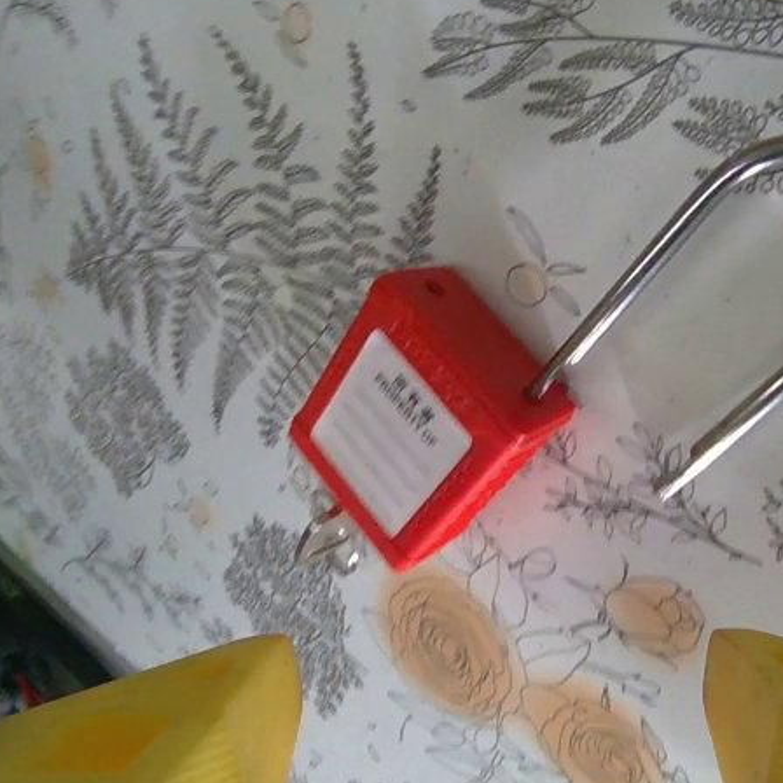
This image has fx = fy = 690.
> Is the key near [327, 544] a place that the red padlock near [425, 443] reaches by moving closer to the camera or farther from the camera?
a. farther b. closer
a
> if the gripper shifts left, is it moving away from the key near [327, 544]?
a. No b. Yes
a
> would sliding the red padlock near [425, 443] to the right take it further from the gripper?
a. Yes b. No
b
